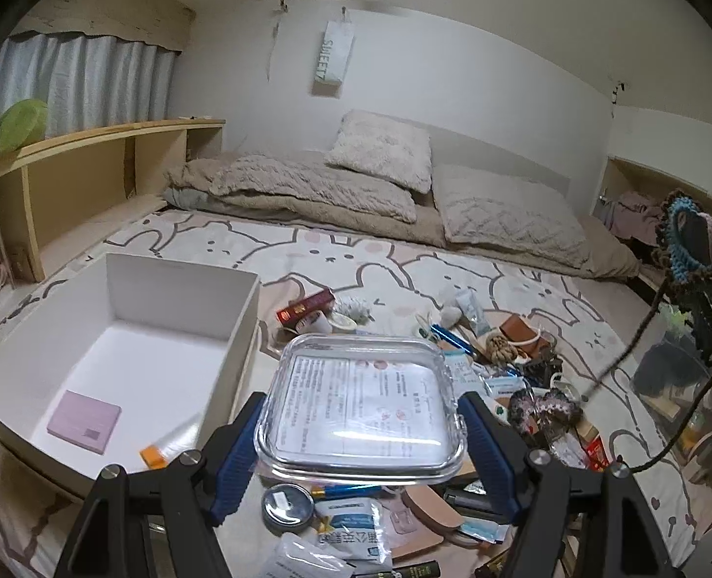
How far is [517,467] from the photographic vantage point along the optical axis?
0.063 meters

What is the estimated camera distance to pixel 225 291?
0.384 m

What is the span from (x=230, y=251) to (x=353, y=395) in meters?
0.666

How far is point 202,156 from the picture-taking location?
1.191 metres

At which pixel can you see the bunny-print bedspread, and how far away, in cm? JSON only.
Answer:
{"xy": [316, 256], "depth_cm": 72.7}

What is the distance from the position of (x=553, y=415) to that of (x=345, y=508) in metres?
0.307

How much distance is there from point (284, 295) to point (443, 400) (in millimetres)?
487

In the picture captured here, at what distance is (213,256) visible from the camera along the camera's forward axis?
0.652 metres

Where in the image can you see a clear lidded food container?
(360, 403)

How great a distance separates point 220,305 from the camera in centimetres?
39.1

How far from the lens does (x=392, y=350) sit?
0.126 meters

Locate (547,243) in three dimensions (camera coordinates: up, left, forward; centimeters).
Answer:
(18.6, -71.4, 96.1)

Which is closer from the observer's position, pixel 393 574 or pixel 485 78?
pixel 393 574

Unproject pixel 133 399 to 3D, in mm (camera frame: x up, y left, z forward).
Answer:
(-125, 270, 271)

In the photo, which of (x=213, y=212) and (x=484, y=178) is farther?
(x=484, y=178)

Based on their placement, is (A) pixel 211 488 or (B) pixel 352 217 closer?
(A) pixel 211 488

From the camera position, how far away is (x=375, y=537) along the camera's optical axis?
195mm

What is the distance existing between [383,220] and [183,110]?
44.87 inches

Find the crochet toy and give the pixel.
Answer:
(699, 256)

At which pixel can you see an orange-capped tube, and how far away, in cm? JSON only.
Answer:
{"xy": [168, 445], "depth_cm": 20.8}

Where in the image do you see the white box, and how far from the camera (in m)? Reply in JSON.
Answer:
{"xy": [119, 344], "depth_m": 0.337}

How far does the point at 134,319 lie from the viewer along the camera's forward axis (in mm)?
385
